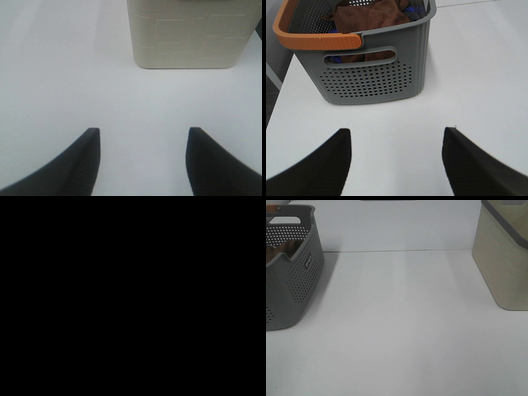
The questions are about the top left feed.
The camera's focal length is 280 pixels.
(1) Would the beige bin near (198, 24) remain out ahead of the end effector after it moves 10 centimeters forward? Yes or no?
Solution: yes
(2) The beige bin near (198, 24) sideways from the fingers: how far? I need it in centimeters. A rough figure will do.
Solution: About 7 centimeters to the right, I think.
